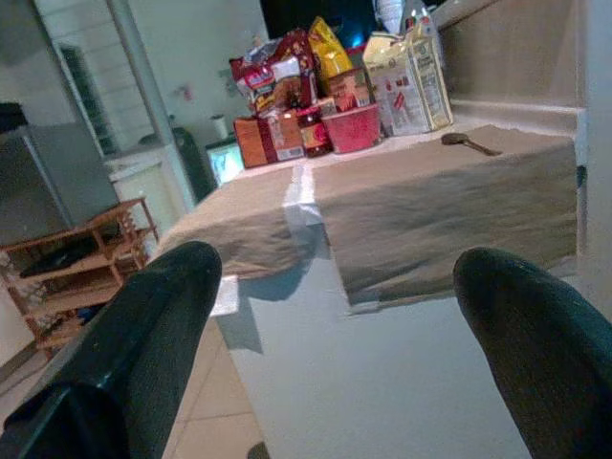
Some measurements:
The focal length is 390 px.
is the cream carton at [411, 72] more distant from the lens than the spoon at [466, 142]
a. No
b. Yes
b

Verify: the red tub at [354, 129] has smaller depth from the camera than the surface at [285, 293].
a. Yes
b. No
b

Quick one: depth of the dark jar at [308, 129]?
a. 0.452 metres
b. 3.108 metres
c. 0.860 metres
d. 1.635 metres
c

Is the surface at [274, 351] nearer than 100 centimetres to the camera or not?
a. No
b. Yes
b

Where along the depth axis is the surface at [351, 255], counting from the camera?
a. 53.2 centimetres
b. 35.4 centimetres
a

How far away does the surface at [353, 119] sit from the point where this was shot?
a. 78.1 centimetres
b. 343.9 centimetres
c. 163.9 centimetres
a

